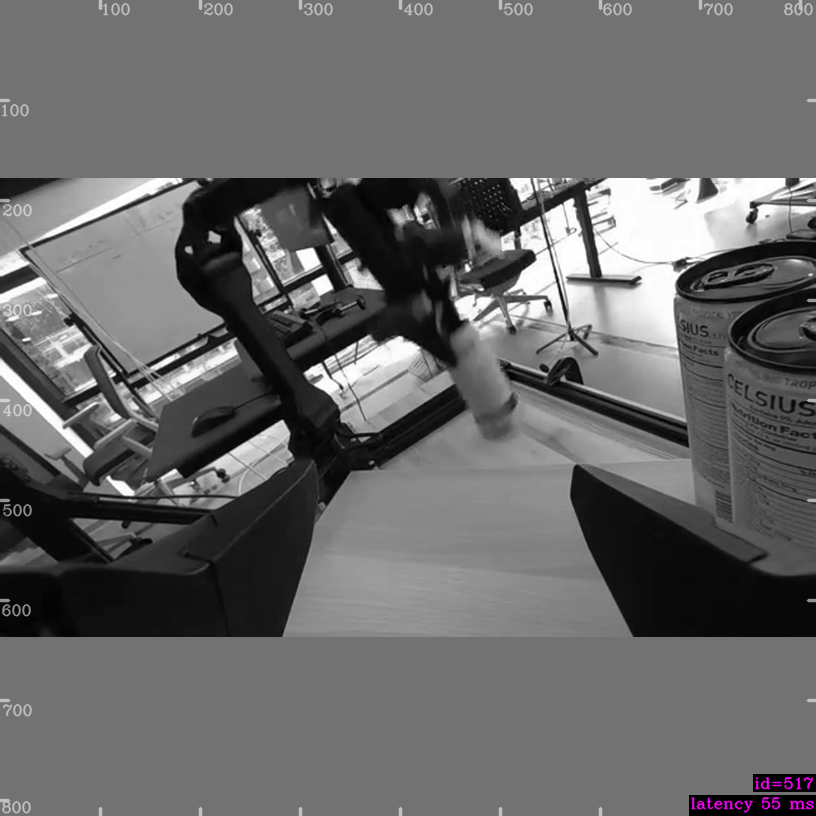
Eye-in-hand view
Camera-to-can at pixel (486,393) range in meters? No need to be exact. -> 0.52 m
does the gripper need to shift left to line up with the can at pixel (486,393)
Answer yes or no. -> No
